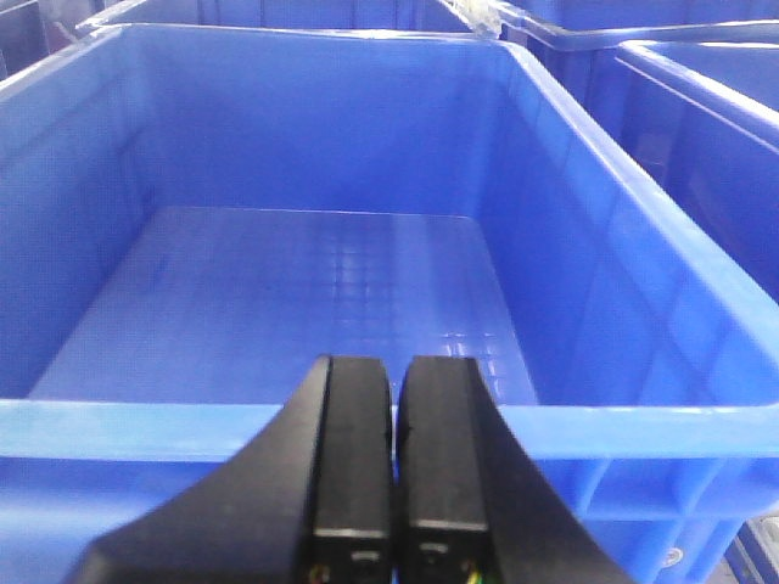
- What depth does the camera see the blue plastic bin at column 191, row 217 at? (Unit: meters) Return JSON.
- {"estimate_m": 0.538}
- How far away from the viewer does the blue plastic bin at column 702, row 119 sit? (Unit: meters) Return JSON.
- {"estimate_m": 0.421}
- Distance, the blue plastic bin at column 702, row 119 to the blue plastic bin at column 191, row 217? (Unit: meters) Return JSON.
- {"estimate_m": 0.413}
